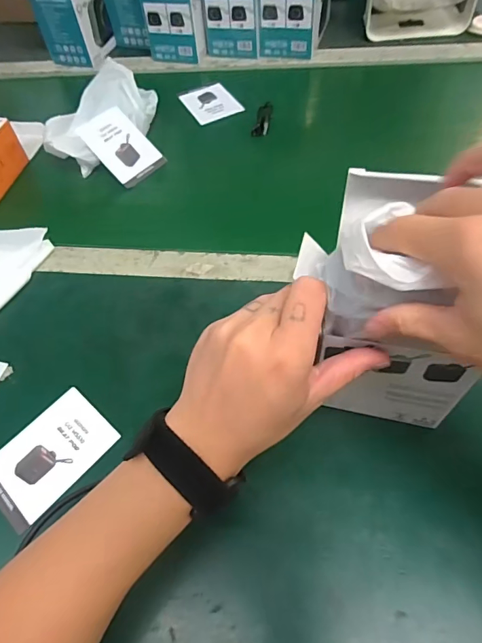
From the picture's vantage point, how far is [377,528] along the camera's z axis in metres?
0.30

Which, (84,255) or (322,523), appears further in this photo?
(84,255)

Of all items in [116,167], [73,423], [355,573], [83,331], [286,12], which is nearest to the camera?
[355,573]

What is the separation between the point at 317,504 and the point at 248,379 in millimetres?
142

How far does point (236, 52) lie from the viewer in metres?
0.70

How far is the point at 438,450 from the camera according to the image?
335mm

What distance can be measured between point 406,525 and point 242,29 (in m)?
0.71

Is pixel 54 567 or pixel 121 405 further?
pixel 121 405

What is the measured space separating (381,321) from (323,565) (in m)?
0.18

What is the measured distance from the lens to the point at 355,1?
0.81 meters

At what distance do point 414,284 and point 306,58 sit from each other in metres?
0.63

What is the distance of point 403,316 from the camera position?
21.7cm

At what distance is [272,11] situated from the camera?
647 mm

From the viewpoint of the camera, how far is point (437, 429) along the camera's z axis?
339 millimetres

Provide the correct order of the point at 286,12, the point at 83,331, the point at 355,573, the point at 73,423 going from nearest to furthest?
the point at 355,573
the point at 73,423
the point at 83,331
the point at 286,12

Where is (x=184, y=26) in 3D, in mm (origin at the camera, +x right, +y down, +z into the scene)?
(-90, -465, 664)

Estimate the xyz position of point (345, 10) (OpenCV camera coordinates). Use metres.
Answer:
(0.200, -0.595, 0.823)

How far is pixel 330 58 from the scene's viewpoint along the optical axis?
27.00 inches

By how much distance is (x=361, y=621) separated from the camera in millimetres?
274

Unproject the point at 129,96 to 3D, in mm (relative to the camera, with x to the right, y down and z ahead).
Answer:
(-151, -304, 566)

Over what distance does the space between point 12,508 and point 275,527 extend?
202 mm

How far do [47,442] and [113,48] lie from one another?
0.72 m

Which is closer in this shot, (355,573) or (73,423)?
(355,573)
